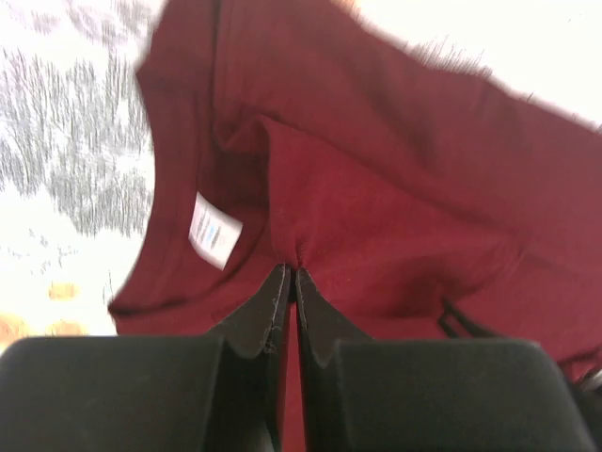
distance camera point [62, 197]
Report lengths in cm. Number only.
20.8
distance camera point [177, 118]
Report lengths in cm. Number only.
19.7
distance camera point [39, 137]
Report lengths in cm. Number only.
18.8
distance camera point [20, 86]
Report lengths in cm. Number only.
17.4
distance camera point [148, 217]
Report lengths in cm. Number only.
22.6
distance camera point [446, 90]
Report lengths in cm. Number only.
21.8
